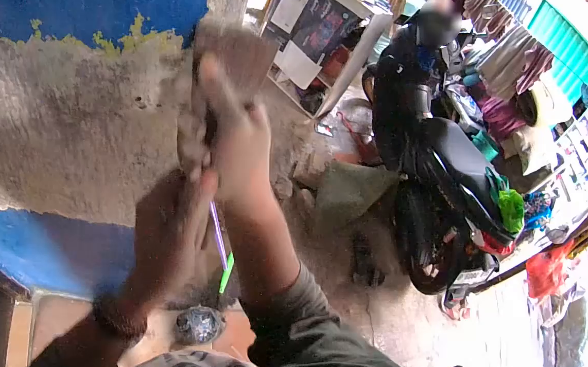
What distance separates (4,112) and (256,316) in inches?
14.95

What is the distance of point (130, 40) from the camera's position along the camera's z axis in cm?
22.3

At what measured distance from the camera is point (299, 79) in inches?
78.46

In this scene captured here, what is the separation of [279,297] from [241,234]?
85mm

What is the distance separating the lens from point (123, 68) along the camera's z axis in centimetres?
24.6

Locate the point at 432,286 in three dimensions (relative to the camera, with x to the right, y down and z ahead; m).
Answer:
(0.878, 0.612, 1.737)

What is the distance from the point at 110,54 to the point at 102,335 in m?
0.266

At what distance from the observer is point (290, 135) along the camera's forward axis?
2.100 m

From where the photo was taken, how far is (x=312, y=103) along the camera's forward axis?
2.199 meters

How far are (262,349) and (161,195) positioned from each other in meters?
0.216

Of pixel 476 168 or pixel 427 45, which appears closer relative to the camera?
pixel 476 168

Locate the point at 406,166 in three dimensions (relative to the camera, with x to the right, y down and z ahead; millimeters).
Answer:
(645, -89, 1719)

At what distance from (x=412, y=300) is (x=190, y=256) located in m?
1.870

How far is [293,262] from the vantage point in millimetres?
323

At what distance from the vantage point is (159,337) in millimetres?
1090

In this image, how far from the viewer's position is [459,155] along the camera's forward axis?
1.376m

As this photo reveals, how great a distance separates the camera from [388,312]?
1.657m

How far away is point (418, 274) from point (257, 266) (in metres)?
1.751

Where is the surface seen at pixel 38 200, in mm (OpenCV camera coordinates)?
(-418, 34, 402)
